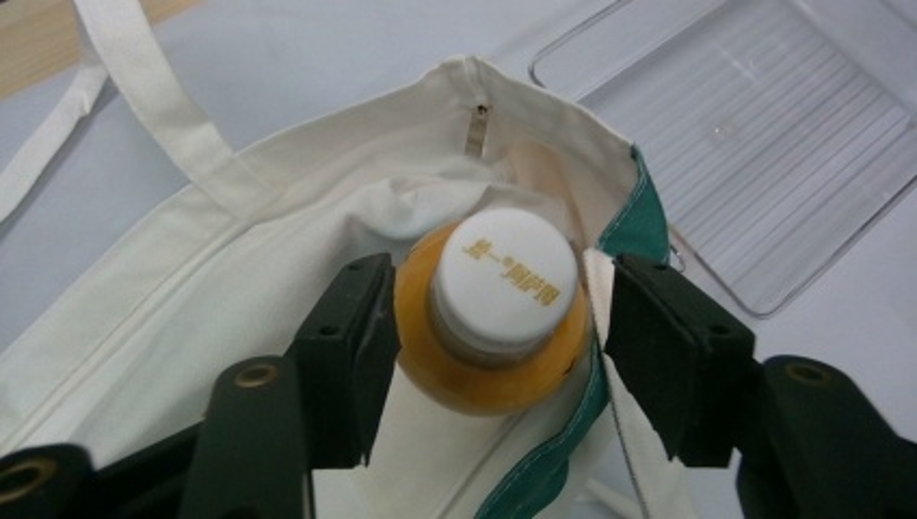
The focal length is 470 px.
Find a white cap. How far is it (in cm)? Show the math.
Position in the image: (504, 280)
Edge pixels: (444, 252), (566, 312)
Span in the image = sqrt((566 - 444)**2 + (312 - 252)**2) = 136 px
Actual span ~ 2.8 cm
Distance = focal length * actual span / span in the image = 470 * 2.8 / 136 = 9.7 cm
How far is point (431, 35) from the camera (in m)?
0.315
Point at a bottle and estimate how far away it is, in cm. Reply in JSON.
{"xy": [492, 312], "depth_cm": 9.6}
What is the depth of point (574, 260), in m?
0.100
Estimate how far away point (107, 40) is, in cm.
18.9
